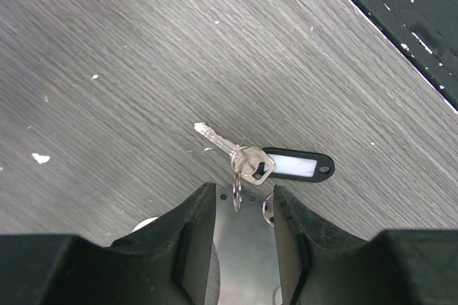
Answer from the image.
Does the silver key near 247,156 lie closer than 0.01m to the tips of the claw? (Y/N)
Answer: N
